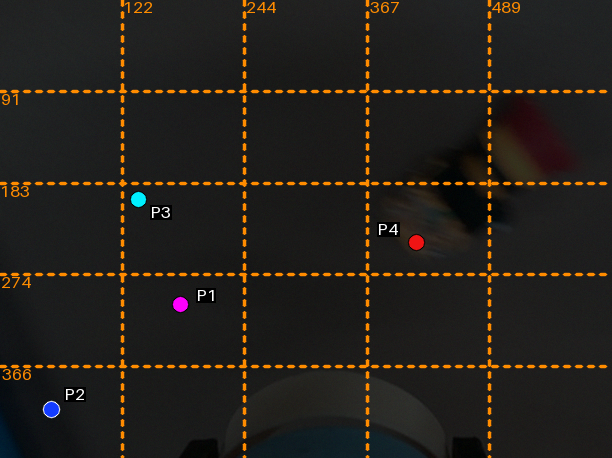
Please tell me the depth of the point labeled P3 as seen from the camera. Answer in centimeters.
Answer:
29.4
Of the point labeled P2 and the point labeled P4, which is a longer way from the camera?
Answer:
point labeled P2
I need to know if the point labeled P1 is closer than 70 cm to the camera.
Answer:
Yes
